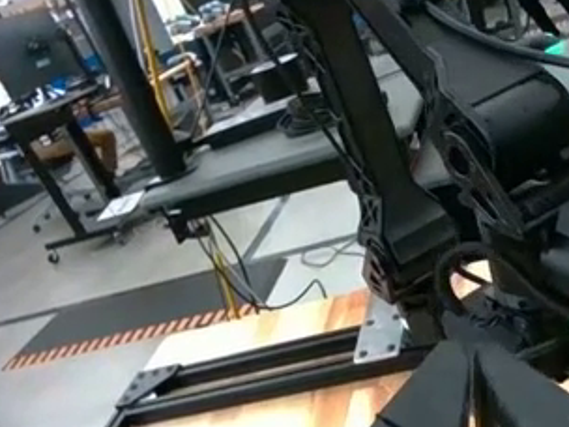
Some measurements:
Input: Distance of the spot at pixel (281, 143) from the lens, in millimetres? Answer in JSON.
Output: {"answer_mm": 1009}
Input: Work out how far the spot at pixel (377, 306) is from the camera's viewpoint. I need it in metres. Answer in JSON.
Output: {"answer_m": 0.674}
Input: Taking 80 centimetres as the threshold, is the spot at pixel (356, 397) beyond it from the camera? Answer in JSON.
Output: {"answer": false}
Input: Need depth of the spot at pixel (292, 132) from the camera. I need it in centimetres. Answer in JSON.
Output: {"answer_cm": 102.0}
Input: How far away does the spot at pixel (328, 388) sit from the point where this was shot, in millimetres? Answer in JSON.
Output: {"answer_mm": 620}
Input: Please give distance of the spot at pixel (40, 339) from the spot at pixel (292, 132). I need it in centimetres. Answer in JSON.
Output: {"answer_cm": 284.2}
